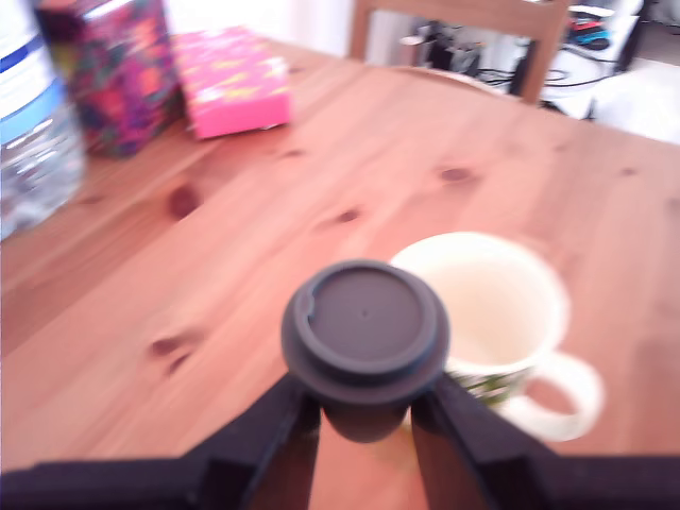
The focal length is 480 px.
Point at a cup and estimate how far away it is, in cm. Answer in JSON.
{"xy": [504, 298], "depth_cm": 24.8}
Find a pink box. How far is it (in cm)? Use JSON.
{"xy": [235, 85], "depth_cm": 45.4}
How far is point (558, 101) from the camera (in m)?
1.243
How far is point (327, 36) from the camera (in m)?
0.816
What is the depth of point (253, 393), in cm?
27.2
